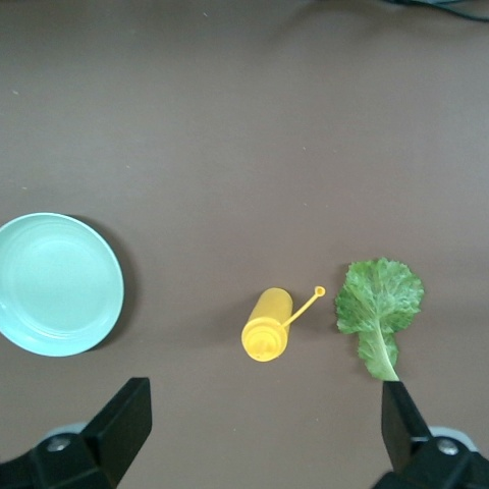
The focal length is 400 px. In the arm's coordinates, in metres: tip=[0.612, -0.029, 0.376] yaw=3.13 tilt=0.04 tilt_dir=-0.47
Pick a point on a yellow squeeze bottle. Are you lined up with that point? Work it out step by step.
Yellow squeeze bottle: pixel (265, 335)
Where the gripper would land: (295, 262)
Error right in the picture: about -0.026 m
Error up in the picture: about -0.053 m
Picture right, in the arm's axes = (cos(yaw), sin(yaw)) = (cos(3.13), sin(3.13)) = (-1.000, 0.012)
Picture up, in the arm's axes = (-sin(yaw), cos(yaw)) = (-0.012, -1.000)
Move = error right * picture right + error up * picture up = -0.026 * (-1.000, 0.012) + (-0.053) * (-0.012, -1.000) = (0.027, 0.053) m
Goal = tip + move = (0.612, -0.029) + (0.027, 0.053) = (0.639, 0.024) m
Length of the move = sqrt(0.027^2 + 0.053^2) = 0.059 m
Lined up (within 0.02 m)? 0.059 >= 0.02, so no
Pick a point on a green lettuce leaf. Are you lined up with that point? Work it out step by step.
Green lettuce leaf: pixel (380, 294)
Where the gripper would land: (295, 262)
Error right in the picture: about 0.113 m
Error up in the picture: about -0.042 m
Picture right, in the arm's axes = (cos(yaw), sin(yaw)) = (cos(3.13), sin(3.13)) = (-1.000, 0.012)
Picture up, in the arm's axes = (-sin(yaw), cos(yaw)) = (-0.012, -1.000)
Move = error right * picture right + error up * picture up = 0.113 * (-1.000, 0.012) + (-0.042) * (-0.012, -1.000) = (-0.112, 0.043) m
Goal = tip + move = (0.612, -0.029) + (-0.112, 0.043) = (0.500, 0.014) m
Length of the move = sqrt((-0.112)^2 + 0.043^2) = 0.120 m
Lined up (within 0.02 m)? 0.120 >= 0.02, so no
